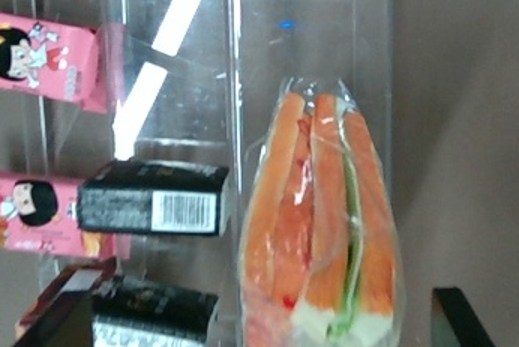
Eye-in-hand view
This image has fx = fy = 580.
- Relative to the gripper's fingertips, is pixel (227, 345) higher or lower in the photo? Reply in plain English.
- Pixel (227, 345) is lower in the photo.
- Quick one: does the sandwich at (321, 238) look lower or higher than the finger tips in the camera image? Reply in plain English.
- In the camera image, the sandwich at (321, 238) appears higher than the finger tips.
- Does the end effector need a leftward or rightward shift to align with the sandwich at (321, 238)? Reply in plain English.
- With respect to the fingers, the sandwich at (321, 238) is located on the right.
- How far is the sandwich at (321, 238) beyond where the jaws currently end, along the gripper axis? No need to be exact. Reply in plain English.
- For the fingertips to be even with the sandwich at (321, 238), the arm must advance 3 centimetres.
